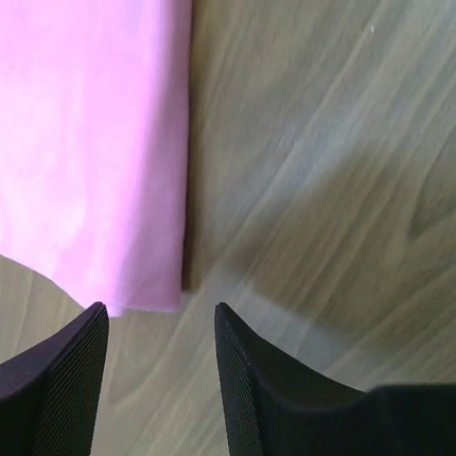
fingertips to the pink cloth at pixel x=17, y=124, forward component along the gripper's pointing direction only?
9.4 centimeters
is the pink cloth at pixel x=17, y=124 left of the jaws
yes
